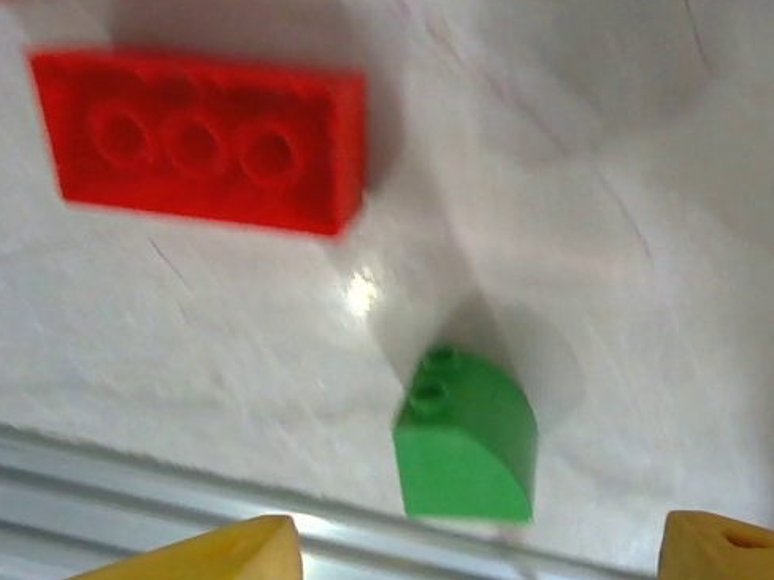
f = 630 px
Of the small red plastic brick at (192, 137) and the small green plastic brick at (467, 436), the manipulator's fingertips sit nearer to the small green plastic brick.
